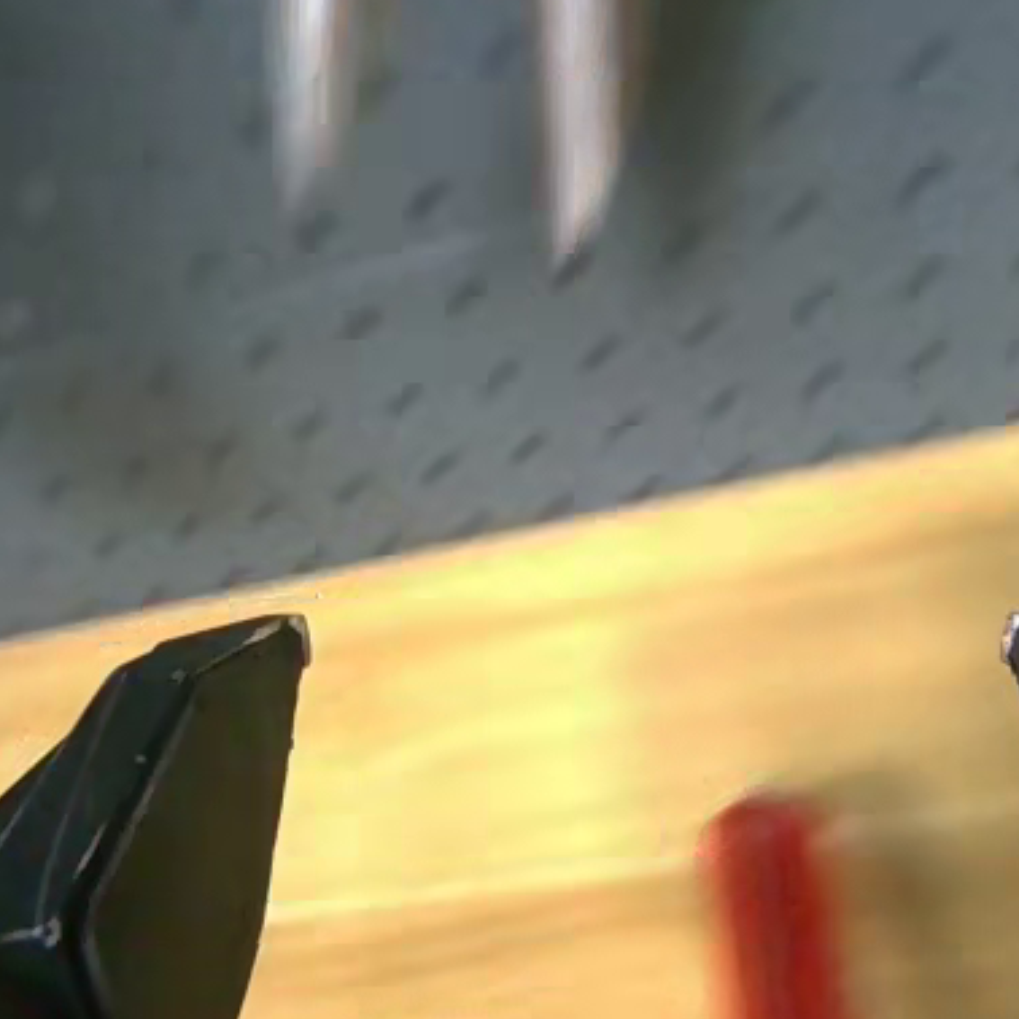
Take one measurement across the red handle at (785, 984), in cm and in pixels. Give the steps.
Actual size ~ 2.5 cm
Endpoints: (717, 997), (844, 974)
Size in pixels = sqrt((844 - 717)**2 + (997 - 974)**2) = 129 px
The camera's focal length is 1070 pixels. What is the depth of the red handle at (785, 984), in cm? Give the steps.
Distance = focal length * actual size / size in pixels = 1070 * 2.5 / 129 = 20.7 cm
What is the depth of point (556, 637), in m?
0.278
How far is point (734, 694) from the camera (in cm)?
25.2
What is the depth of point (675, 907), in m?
0.227
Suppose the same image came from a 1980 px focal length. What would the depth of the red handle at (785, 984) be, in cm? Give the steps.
Distance = focal length * actual size / size in pixels = 1980 * 2.5 / 129 = 38.4 cm
